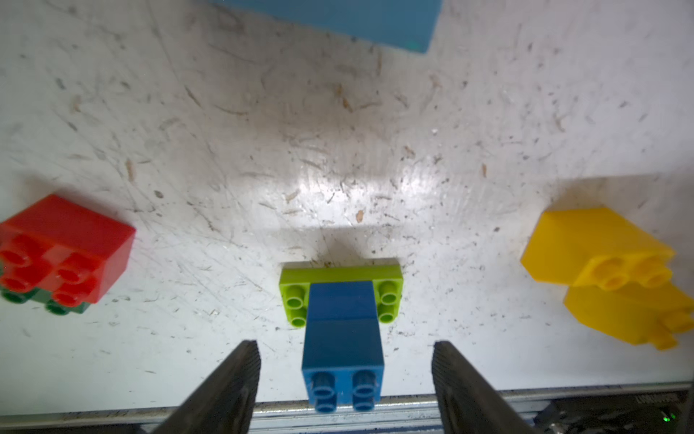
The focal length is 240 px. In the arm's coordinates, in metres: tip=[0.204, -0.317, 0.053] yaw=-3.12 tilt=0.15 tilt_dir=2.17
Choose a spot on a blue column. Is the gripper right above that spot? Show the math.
Blue column: at (343, 330)
Spot straight below the gripper: (345, 353)
Error right in the picture ~ 0.000 m
Error up in the picture ~ 0.003 m
Picture right, in the arm's axes = (cos(yaw), sin(yaw)) = (cos(-3.12), sin(-3.12)) = (-1.000, -0.022)
Picture up, in the arm's axes = (-sin(yaw), cos(yaw)) = (0.022, -1.000)
Move = error right * picture right + error up * picture up = 0.000 * (-1.000, -0.022) + 0.003 * (0.022, -1.000) = (0.000, -0.003) m
Target = tip + move = (0.204, -0.317) + (0.000, -0.003) = (0.204, -0.320) m
Length of the move = sqrt(0.000**2 + (-0.003)**2) = 0.003 m
Lined up (within 0.02 m)? 0.003 < 0.02, so yes
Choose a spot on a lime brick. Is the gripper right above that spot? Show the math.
Lime brick: at (388, 297)
Spot straight below the gripper: (345, 353)
Error right in the picture ~ 0.025 m
Error up in the picture ~ -0.008 m (measured parallel to the ground, though from here the point appears above the landing spot)
Picture right, in the arm's axes = (cos(yaw), sin(yaw)) = (cos(-3.12), sin(-3.12)) = (-1.000, -0.022)
Picture up, in the arm's axes = (-sin(yaw), cos(yaw)) = (0.022, -1.000)
Move = error right * picture right + error up * picture up = 0.025 * (-1.000, -0.022) + (-0.008) * (0.022, -1.000) = (-0.025, 0.007) m
Target = tip + move = (0.204, -0.317) + (-0.025, 0.007) = (0.179, -0.310) m
Length of the move = sqrt((-0.025)**2 + 0.007**2) = 0.026 m
Lined up (within 0.02 m)? 0.026 >= 0.02, so no
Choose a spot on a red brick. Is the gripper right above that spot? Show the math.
Red brick: at (67, 240)
Spot straight below the gripper: (345, 353)
Error right in the picture ~ -0.103 m
Error up in the picture ~ 0.037 m
Picture right, in the arm's axes = (cos(yaw), sin(yaw)) = (cos(-3.12), sin(-3.12)) = (-1.000, -0.022)
Picture up, in the arm's axes = (-sin(yaw), cos(yaw)) = (0.022, -1.000)
Move = error right * picture right + error up * picture up = -0.103 * (-1.000, -0.022) + 0.037 * (0.022, -1.000) = (0.104, -0.035) m
Target = tip + move = (0.204, -0.317) + (0.104, -0.035) = (0.308, -0.352) m
Length of the move = sqrt(0.104**2 + (-0.035)**2) = 0.110 m
Lined up (within 0.02 m)? 0.110 >= 0.02, so no
